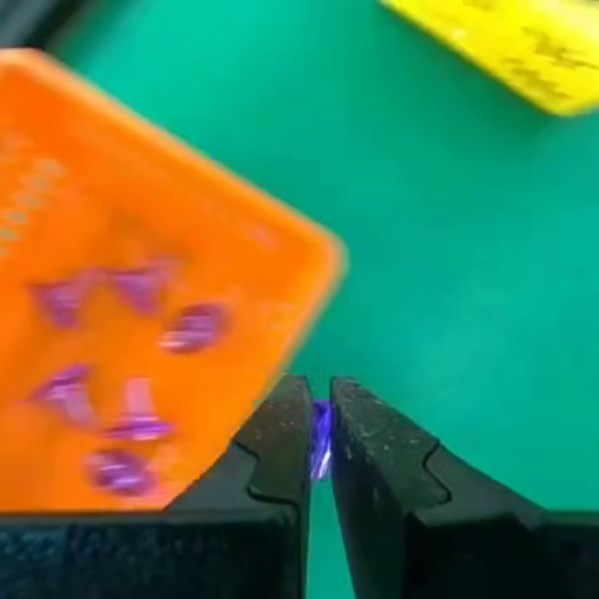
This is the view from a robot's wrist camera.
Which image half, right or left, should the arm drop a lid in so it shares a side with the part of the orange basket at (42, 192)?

left

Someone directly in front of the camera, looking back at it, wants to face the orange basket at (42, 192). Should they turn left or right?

right

